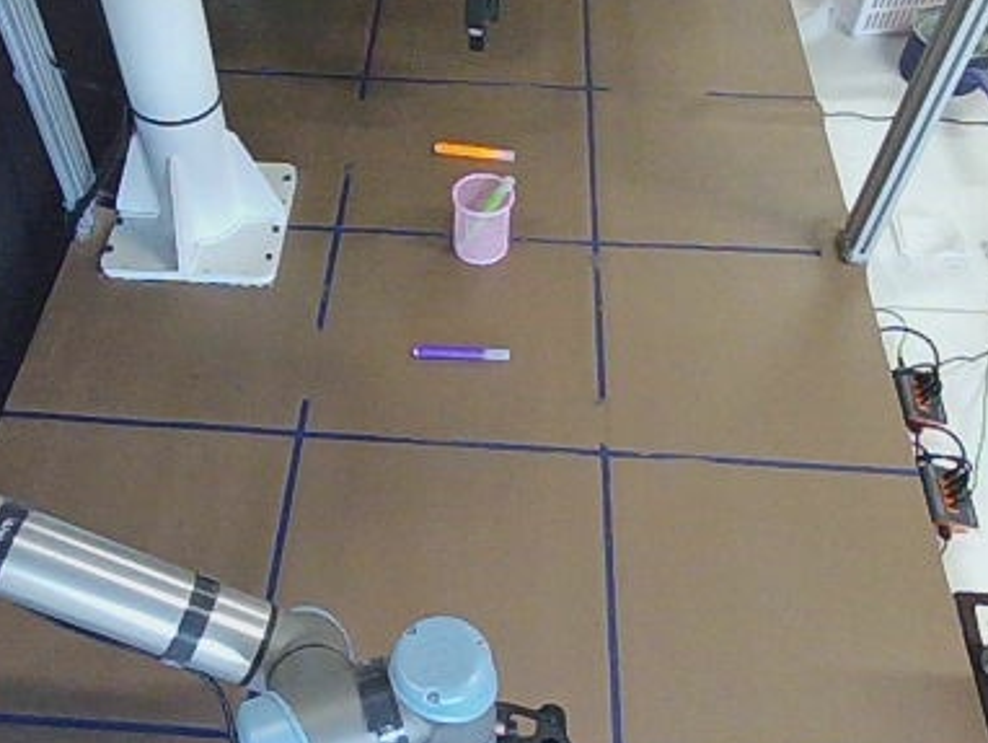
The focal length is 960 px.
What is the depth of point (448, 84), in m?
1.70
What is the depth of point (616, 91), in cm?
169.2
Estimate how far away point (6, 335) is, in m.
1.47
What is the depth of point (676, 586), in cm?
112.5
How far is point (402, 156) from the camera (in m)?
1.58
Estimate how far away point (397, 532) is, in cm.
116.6
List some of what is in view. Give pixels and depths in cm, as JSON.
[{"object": "aluminium frame post", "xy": [916, 138], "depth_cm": 124.7}, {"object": "orange highlighter pen", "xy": [453, 148], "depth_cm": 158.2}, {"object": "purple highlighter pen", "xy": [469, 353], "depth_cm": 132.7}, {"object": "orange black connector module", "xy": [919, 389], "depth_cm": 138.5}]
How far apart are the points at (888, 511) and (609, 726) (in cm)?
46.6
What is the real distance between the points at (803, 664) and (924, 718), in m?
0.13
